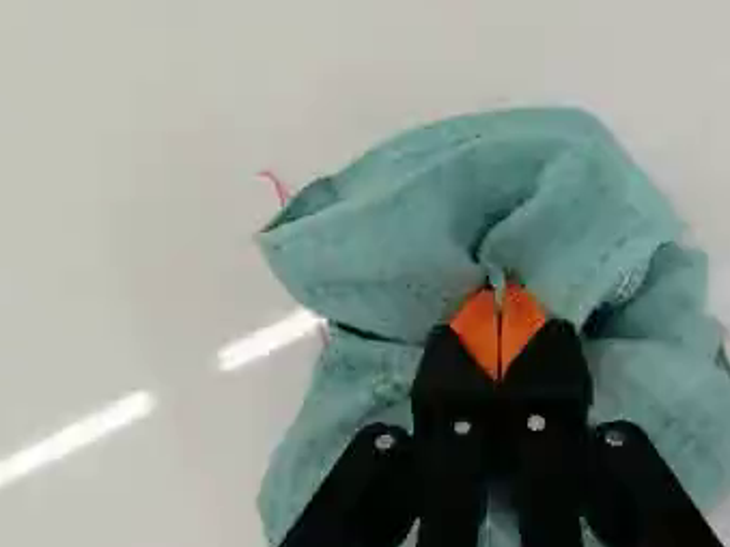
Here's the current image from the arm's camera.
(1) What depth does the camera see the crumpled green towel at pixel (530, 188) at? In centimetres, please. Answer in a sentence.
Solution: In this image, the depth of the crumpled green towel at pixel (530, 188) is roughly 17.0 centimetres.
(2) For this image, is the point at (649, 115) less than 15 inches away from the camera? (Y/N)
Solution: Y
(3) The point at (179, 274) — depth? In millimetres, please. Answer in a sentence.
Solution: The range from the camera to the point at (179, 274) is 282 millimetres.
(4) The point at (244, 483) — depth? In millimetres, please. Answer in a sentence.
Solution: Along the camera's viewing axis, the point at (244, 483) is 258 millimetres out.
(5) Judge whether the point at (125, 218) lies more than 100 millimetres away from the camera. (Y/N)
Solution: Y
